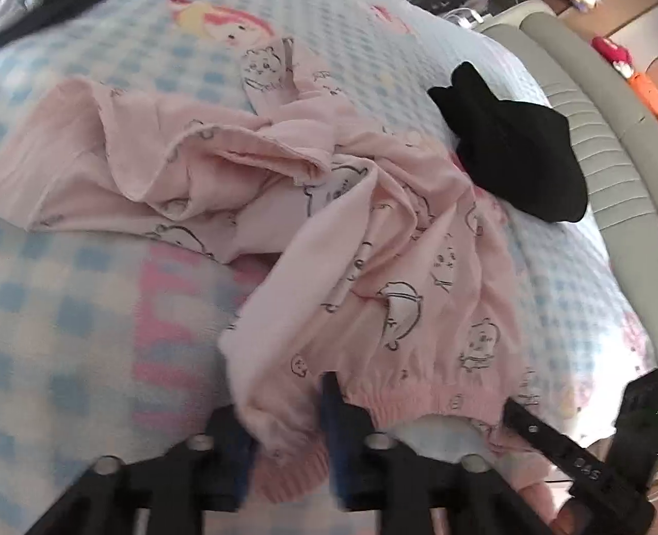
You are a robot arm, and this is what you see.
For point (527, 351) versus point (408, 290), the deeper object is point (527, 351).
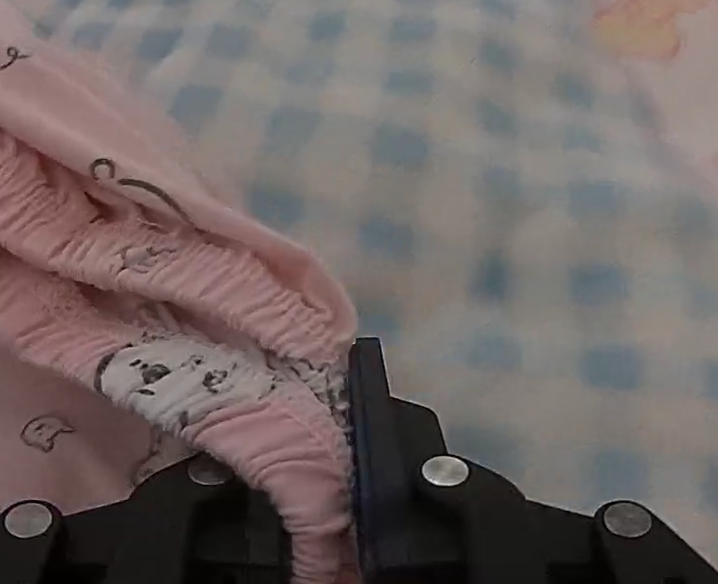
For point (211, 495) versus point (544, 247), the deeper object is point (544, 247).
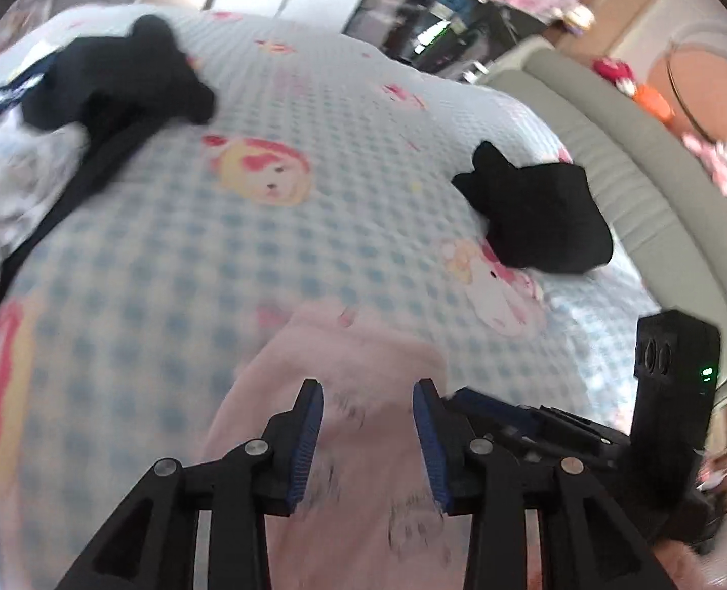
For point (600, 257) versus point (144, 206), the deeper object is point (600, 257).
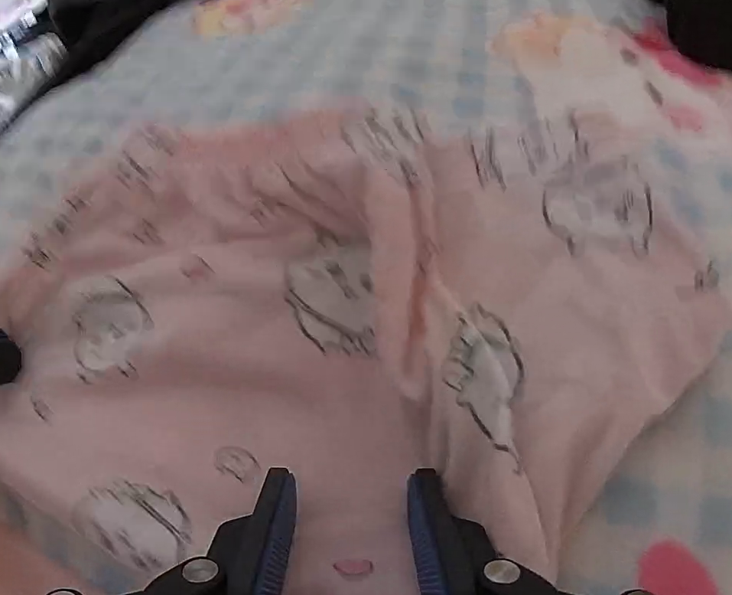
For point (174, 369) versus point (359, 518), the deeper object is point (174, 369).
